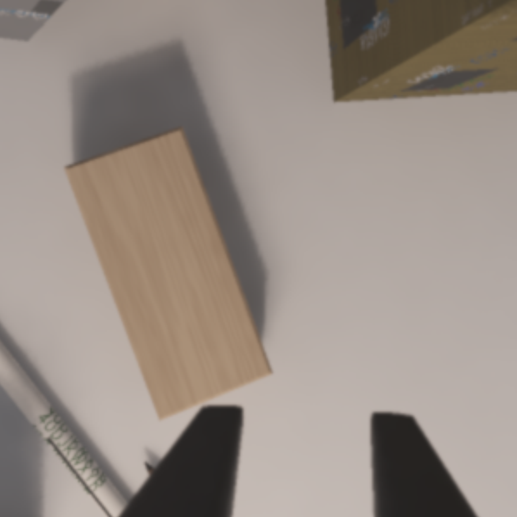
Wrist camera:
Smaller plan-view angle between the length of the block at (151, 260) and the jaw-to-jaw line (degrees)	67
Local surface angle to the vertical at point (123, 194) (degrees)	90
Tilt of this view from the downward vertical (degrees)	8
